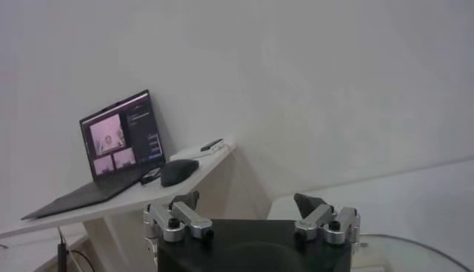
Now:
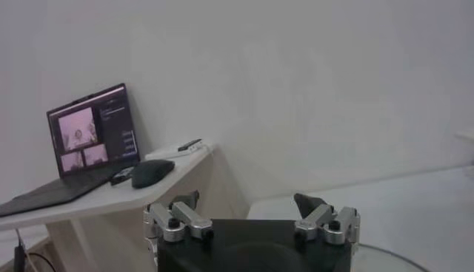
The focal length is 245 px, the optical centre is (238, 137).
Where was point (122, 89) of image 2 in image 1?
[146, 95]
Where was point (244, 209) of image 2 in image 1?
[266, 206]
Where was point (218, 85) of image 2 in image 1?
[236, 86]
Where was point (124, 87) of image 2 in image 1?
[147, 93]
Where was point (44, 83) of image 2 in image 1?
[76, 94]
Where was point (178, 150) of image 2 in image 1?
[201, 150]
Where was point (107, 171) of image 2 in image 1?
[135, 173]
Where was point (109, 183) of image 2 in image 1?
[139, 183]
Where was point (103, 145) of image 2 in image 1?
[130, 149]
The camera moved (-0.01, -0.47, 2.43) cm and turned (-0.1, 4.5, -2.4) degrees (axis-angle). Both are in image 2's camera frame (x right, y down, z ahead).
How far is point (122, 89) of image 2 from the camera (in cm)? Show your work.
In image 1: (146, 95)
Lens distortion: small
Corrected for the turn = (146, 95) rotated by (0.1, -4.5, 2.4) degrees = (125, 89)
Disparity in x = 125 - 122 = 3 px, too small to triangulate
Depth by eye ≈ 76.4 cm
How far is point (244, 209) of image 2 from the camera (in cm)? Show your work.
In image 1: (266, 206)
Lens distortion: small
Corrected for the turn = (266, 206) rotated by (0.1, -4.5, 2.4) degrees = (244, 206)
Disparity in y = 206 - 209 = -3 px, too small to triangulate
Depth by eye ≈ 74.9 cm
